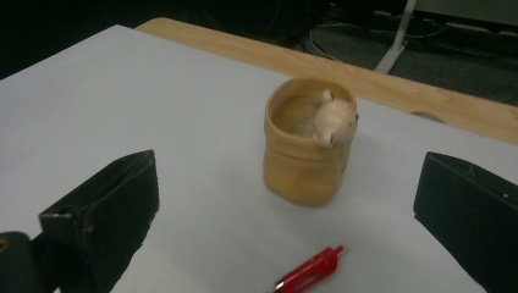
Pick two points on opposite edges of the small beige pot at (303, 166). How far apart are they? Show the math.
Real size ~ 10.8 cm
Edges: (310, 78), (310, 204)
Apparent size = 204 - 78 = 126 px
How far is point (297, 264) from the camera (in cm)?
20.1
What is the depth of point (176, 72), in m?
0.388
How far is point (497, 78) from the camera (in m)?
1.405
